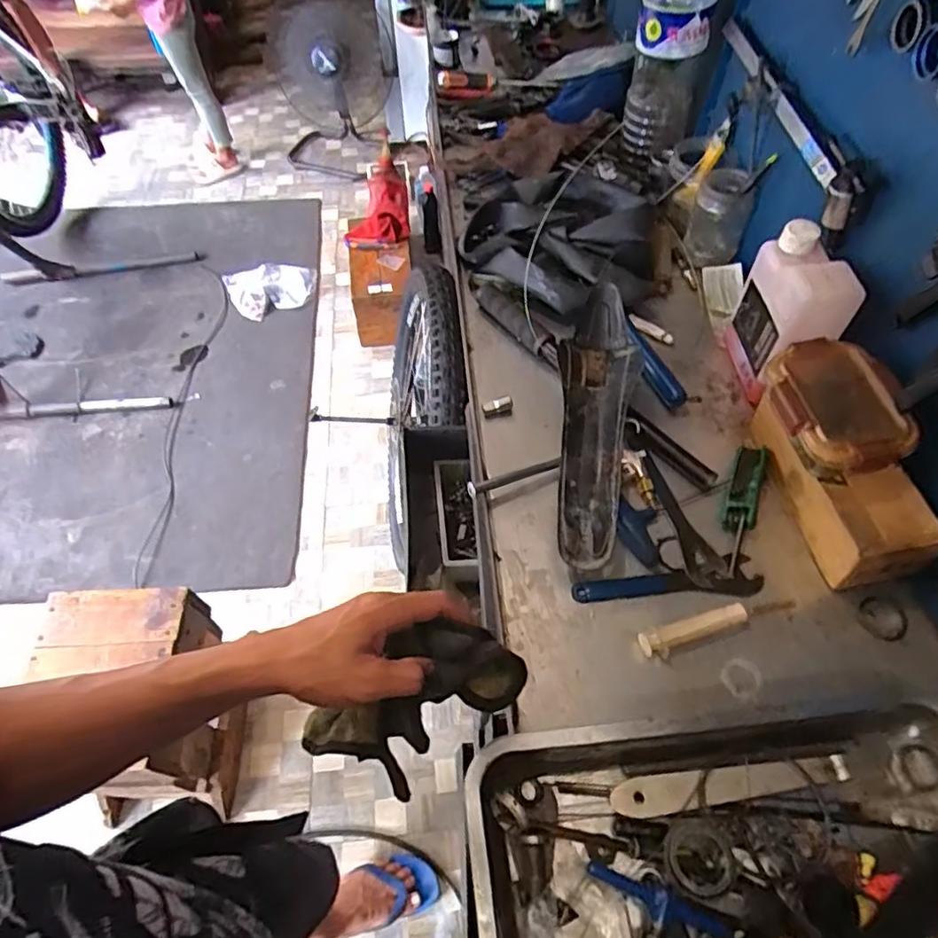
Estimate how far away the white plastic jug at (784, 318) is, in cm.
69.4
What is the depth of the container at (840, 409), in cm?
60.0
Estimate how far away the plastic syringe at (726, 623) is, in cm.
59.4
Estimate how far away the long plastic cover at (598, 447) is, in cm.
69.1
